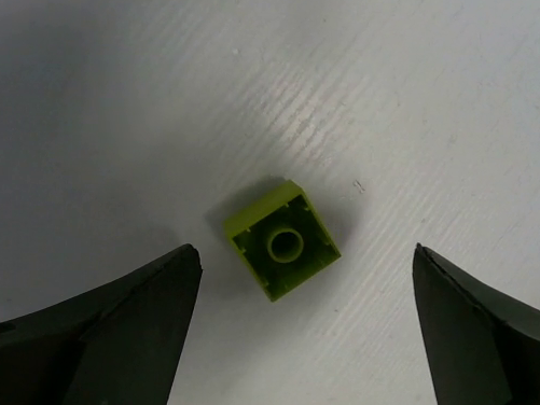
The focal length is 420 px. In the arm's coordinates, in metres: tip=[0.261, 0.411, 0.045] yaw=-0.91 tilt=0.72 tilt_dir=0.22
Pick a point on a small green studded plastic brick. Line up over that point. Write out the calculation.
Small green studded plastic brick: pixel (277, 234)
Spot straight below the gripper: (297, 247)
Gap right in the image ~ -0.007 m
Gap up in the image ~ 0.007 m
Image right, in the arm's axes = (cos(yaw), sin(yaw)) = (cos(-0.91), sin(-0.91)) = (0.614, -0.790)
Image up, in the arm's axes = (-sin(yaw), cos(yaw)) = (0.790, 0.614)
Move = gap right * image right + gap up * image up = -0.007 * (0.614, -0.790) + 0.007 * (0.790, 0.614) = (0.001, 0.010) m
New position = tip + move = (0.261, 0.411) + (0.001, 0.010) = (0.262, 0.421) m
Distance to move = sqrt(0.001**2 + 0.010**2) = 0.010 m
Already lined up (within 0.02 m)? 0.010 < 0.02, so yes
